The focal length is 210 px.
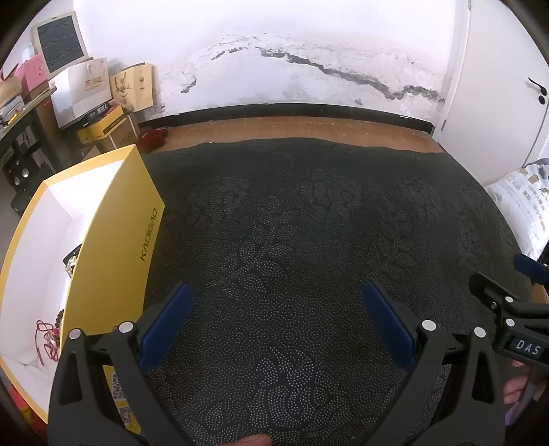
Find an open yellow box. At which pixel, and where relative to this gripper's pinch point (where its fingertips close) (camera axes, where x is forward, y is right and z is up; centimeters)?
[113,240], offset (2.2, -14.9, 1.8)

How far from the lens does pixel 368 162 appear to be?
336 mm

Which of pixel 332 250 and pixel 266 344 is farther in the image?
pixel 332 250

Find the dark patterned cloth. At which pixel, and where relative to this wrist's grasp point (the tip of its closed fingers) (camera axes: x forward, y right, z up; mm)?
[292, 240], offset (112, 20, 13)

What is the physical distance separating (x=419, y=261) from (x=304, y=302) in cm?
15.8

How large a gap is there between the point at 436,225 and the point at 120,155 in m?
0.442

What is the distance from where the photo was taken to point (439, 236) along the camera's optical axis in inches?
9.37

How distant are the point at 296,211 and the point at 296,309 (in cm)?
12.5

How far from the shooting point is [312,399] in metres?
0.137

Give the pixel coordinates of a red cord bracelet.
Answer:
[46, 338]

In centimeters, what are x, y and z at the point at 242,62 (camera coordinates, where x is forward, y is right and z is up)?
(108.1, -21.5, 104.7)

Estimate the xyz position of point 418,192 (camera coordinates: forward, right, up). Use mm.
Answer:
(292, 240, 49)

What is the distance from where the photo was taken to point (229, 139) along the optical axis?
1226 mm

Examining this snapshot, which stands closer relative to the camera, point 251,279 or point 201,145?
point 251,279

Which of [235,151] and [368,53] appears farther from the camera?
[368,53]

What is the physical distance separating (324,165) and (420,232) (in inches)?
7.19

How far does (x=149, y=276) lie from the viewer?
0.212 metres

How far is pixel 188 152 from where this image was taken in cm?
36.4

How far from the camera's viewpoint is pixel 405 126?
1.392 metres

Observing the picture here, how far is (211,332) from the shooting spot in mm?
178
